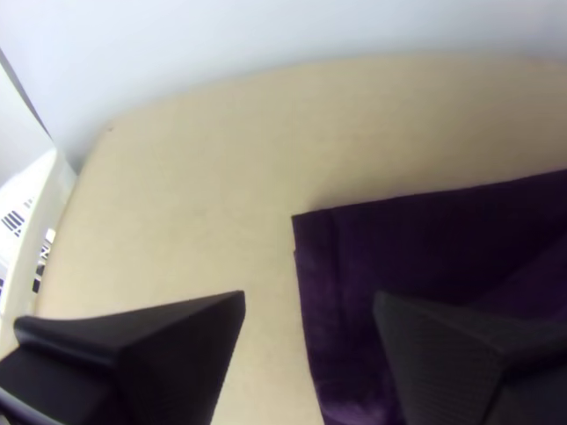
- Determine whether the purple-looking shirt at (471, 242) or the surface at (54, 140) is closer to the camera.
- the purple-looking shirt at (471, 242)
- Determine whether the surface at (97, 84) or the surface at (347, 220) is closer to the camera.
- the surface at (347, 220)
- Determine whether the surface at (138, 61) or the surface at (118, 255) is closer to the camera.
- the surface at (118, 255)
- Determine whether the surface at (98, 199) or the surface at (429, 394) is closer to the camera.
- the surface at (429, 394)
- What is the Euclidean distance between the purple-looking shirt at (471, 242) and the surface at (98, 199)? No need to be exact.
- approximately 13 inches
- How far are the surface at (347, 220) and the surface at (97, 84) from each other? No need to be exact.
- approximately 25 inches
